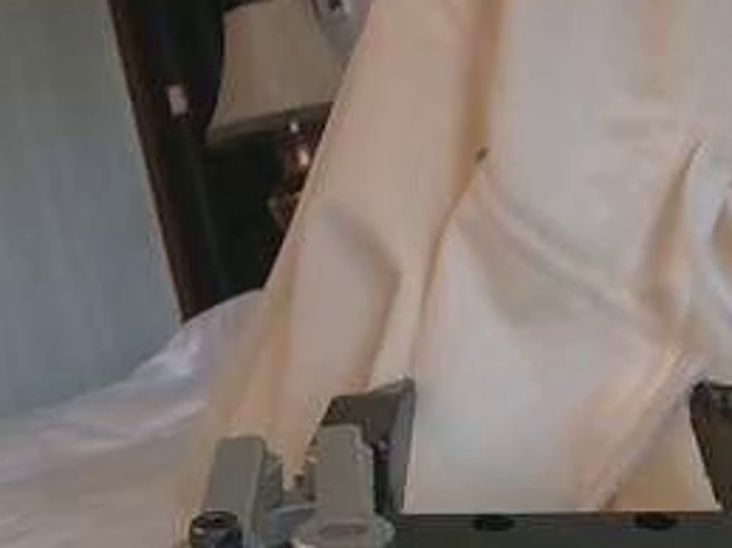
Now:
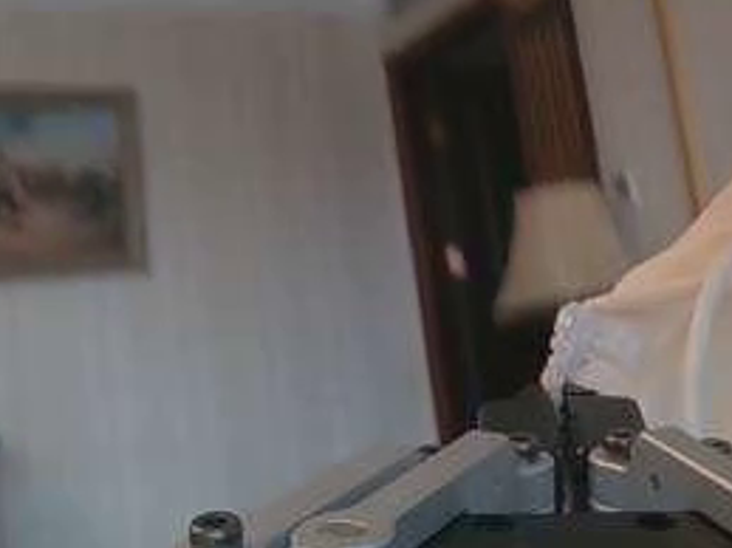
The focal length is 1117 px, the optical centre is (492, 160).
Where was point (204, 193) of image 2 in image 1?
out of view
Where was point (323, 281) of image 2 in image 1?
[32, 126]
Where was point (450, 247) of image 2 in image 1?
[172, 87]
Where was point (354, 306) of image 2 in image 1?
[69, 151]
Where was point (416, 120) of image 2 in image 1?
out of view
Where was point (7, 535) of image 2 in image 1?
out of view
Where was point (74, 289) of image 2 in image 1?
out of view
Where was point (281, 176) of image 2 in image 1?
out of view
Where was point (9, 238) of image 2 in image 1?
out of view
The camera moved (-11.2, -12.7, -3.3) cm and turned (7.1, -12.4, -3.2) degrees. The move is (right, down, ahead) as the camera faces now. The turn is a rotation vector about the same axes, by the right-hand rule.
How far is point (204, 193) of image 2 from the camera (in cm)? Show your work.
Same point in image 1: out of view, so can't triangulate
Estimated depth ≈ 381.7 cm
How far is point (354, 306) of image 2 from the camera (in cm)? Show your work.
Same point in image 1: (69, 151)
Lens distortion: small
Corrected for the turn = (69, 151) rotated by (-7.1, 12.4, 3.2) degrees = (324, 271)
Disparity in y = 271 - 306 = -35 px
Pixels from centre = 271 - 160 = 111 px
Depth = (focal length * move down - pixels from centre * move ahead) / disparity = (1117 * (-12.7) - 111 * (-3.3)) / (-35) = (-14185.9 - (-366.3)) / (-35) = -13819.6 / (-35) = 394.8 cm
